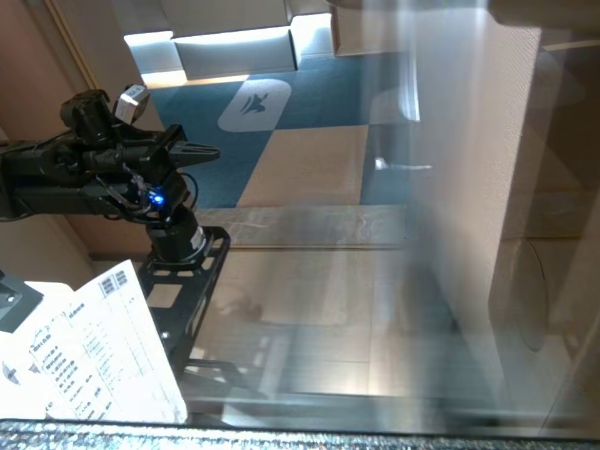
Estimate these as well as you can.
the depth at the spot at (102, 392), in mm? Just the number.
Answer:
455
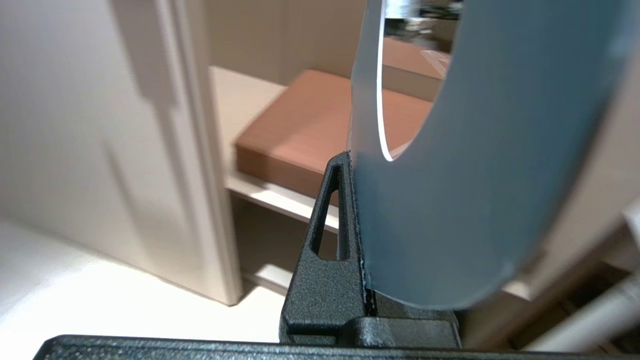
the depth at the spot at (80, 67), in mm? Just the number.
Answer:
524
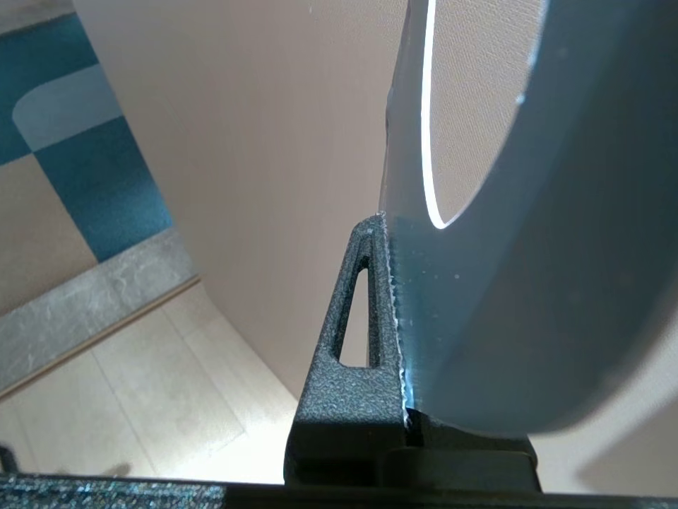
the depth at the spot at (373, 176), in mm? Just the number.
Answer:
311
